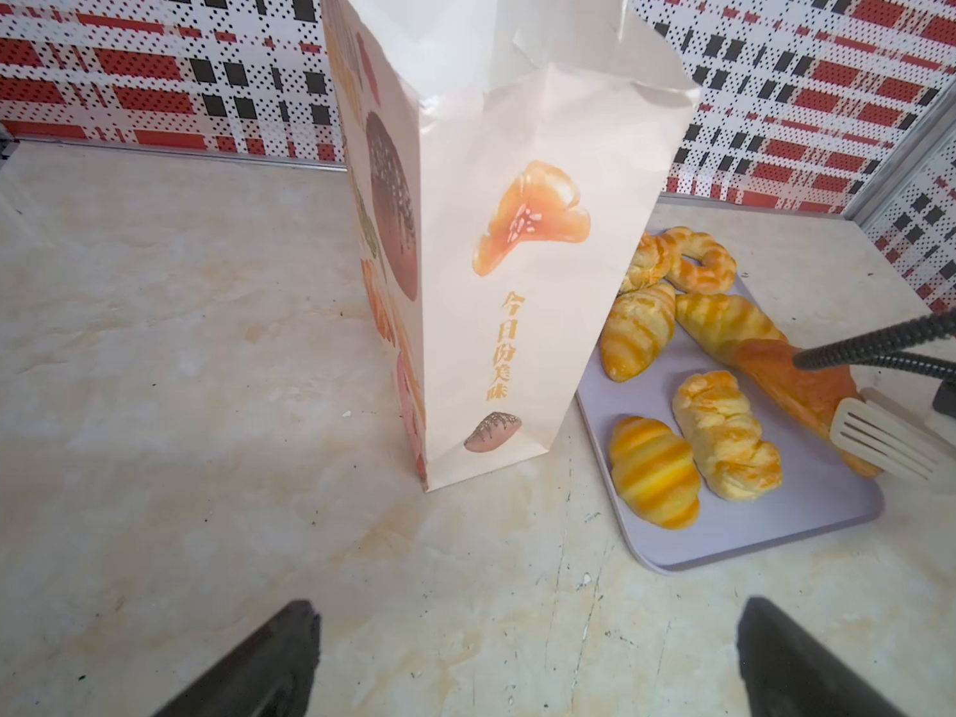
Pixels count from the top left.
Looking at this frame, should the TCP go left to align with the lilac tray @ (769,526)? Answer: no
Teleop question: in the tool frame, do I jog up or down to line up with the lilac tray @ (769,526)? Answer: Shift down.
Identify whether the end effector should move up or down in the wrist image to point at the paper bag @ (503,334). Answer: Up, as the camera sees it.
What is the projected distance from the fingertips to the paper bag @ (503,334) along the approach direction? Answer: 5.4 inches.
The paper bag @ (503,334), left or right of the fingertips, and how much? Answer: 0.4 inches to the left or so.
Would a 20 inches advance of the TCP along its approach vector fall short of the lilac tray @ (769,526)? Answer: no
